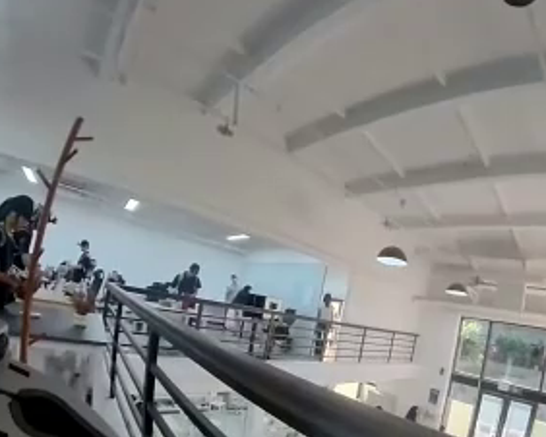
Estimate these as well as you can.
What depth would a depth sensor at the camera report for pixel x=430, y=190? About 4.66m
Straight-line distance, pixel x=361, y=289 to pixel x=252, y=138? About 3.40m
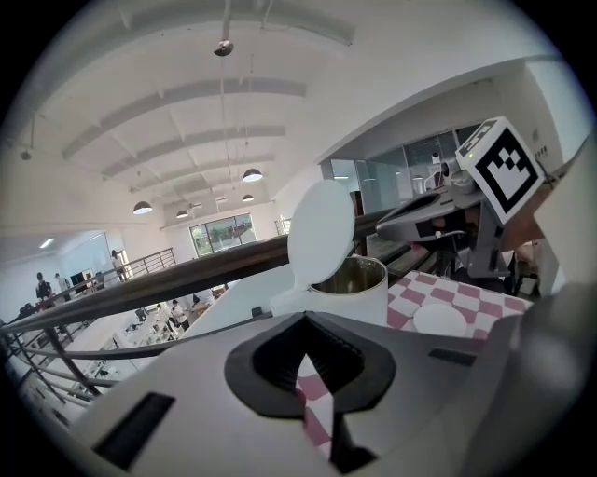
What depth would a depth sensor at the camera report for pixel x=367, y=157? About 3.52m
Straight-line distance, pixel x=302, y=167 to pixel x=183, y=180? About 4.44m
